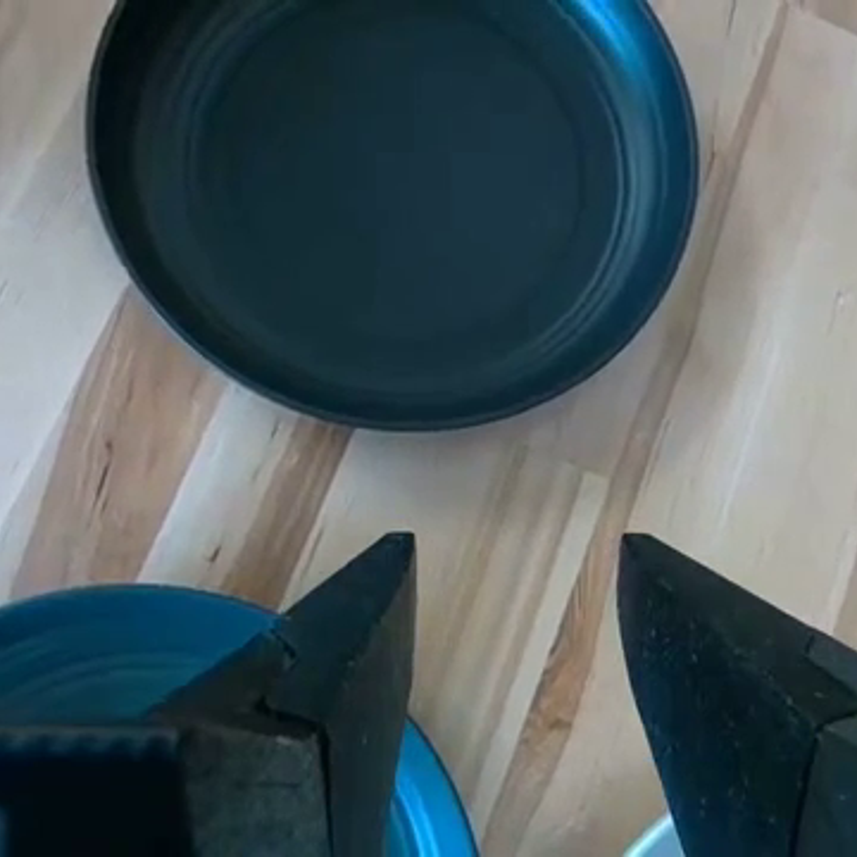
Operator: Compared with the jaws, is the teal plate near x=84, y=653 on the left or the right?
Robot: Hmm, left.
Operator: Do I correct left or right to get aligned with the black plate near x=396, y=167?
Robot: Left.
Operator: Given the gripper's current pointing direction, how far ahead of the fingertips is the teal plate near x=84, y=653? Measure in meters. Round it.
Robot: About 0.09m, forward only.
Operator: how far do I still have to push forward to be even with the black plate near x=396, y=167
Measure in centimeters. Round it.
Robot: The black plate near x=396, y=167: 19cm.
